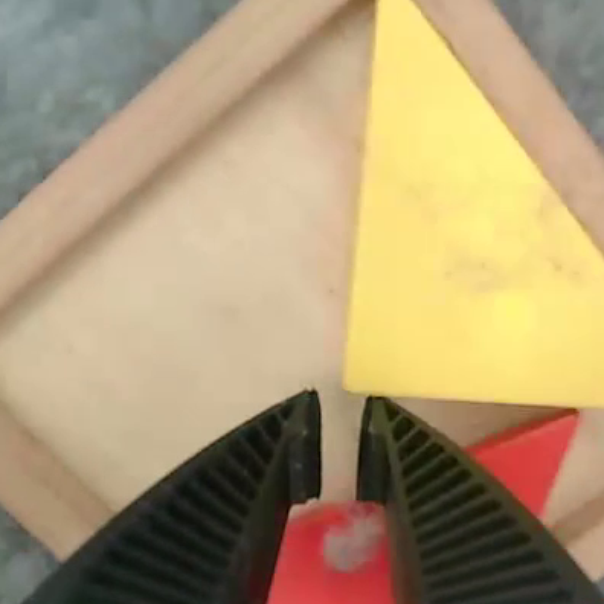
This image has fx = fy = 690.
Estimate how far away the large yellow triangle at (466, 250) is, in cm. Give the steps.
True size ≈ 4.4 cm
Opposite edges: (347, 340), (551, 188)
Size in the image = √((551 − 347)² + (340 − 188)²) = 254 px
Depth = focal length × true size ÷ size in the image = 690 × 4.4 ÷ 254 = 12.0 cm
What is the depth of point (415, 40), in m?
0.111
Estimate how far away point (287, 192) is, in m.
0.122
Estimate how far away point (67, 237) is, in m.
0.118
